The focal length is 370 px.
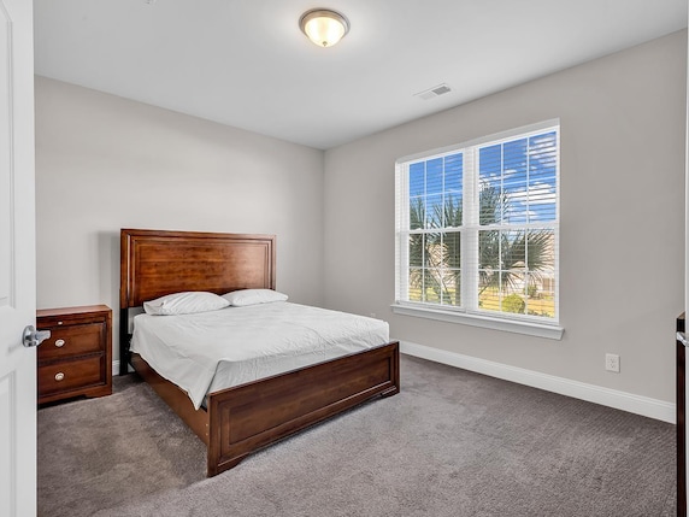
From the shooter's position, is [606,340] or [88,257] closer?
[606,340]

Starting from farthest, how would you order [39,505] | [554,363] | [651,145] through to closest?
[554,363]
[651,145]
[39,505]

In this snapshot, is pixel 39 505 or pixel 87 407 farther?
pixel 87 407

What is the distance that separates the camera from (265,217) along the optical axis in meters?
4.65

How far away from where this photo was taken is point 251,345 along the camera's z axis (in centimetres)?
224

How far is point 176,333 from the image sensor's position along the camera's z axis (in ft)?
8.66

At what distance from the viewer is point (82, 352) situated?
2.95 meters

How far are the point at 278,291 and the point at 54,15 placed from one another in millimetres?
3269

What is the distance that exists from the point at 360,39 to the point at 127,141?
97.0 inches

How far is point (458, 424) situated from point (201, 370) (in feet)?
5.53

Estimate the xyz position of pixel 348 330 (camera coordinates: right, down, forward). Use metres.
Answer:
(0.03, 0.54, 2.74)

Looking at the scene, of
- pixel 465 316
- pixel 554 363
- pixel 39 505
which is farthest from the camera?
pixel 465 316

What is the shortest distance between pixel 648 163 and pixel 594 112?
55 cm

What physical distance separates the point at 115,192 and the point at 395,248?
290 centimetres

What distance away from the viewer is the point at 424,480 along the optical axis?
6.16 ft

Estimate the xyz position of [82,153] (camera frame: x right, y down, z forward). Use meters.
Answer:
(-2.34, -0.93, 3.35)

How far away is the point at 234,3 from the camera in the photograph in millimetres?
2205

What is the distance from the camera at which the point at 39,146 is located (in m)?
3.12

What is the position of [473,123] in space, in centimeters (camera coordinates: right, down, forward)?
(124, -129, 352)

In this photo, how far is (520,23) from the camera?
7.66ft

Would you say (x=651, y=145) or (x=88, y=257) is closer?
(x=651, y=145)

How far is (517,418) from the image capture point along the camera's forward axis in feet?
8.36

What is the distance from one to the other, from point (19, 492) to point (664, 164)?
365 cm
